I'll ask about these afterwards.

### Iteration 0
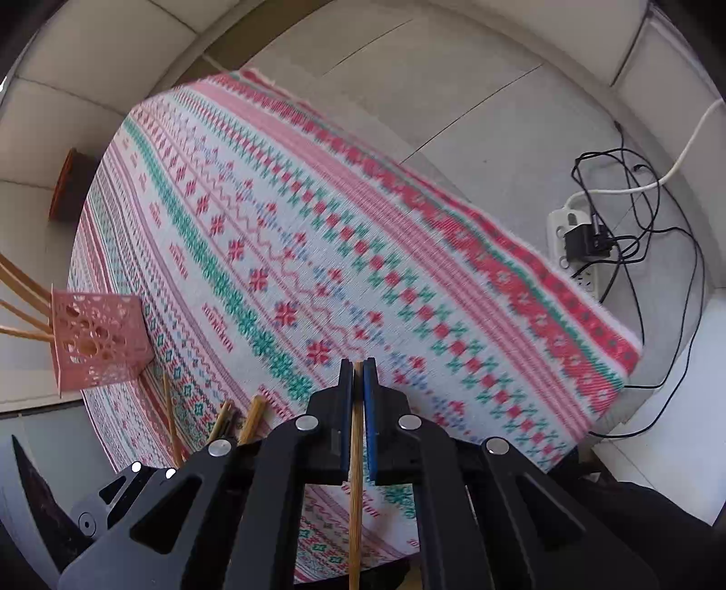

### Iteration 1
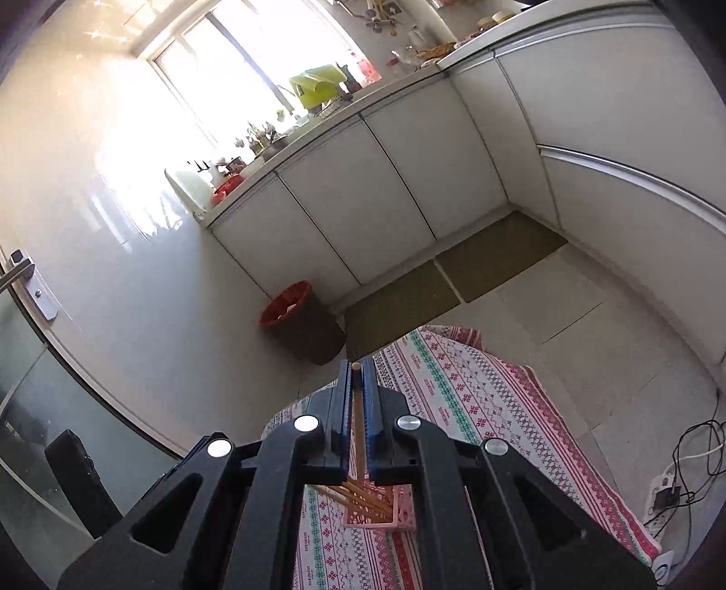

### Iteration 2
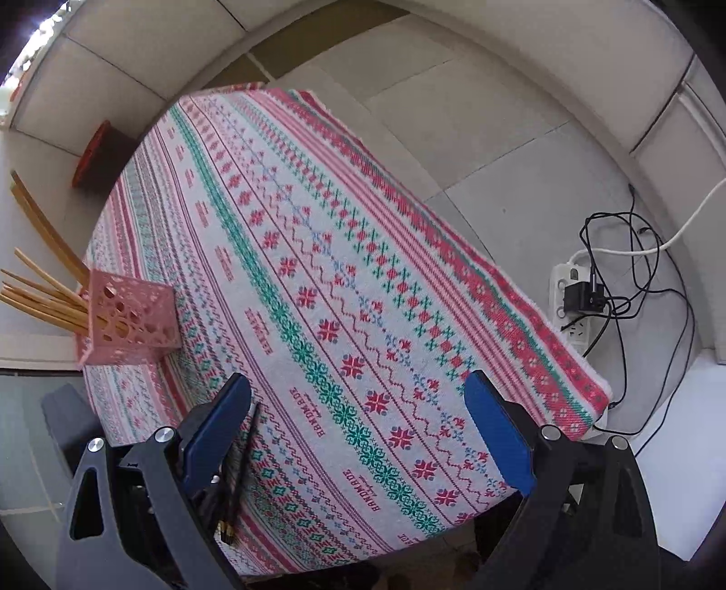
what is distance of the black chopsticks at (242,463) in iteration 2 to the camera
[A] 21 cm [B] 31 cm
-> [A] 21 cm
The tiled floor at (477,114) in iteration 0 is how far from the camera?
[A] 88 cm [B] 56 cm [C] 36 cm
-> [C] 36 cm
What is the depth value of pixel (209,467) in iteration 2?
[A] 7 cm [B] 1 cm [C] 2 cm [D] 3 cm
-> [A] 7 cm
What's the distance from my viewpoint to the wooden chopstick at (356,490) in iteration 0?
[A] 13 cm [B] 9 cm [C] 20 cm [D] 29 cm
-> [A] 13 cm
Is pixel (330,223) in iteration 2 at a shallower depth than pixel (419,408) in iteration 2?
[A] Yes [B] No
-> [B] No
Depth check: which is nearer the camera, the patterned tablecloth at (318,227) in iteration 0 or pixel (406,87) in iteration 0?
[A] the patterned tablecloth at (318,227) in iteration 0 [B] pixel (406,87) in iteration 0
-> [A] the patterned tablecloth at (318,227) in iteration 0
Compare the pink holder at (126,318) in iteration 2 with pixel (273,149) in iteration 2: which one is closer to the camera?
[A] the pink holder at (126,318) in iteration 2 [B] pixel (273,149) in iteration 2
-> [A] the pink holder at (126,318) in iteration 2
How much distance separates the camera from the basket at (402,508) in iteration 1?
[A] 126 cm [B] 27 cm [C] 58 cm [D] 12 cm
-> [B] 27 cm
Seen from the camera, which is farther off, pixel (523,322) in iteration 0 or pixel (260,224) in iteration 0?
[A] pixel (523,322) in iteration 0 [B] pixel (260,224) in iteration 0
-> [B] pixel (260,224) in iteration 0
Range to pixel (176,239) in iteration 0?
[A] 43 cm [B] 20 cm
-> [B] 20 cm
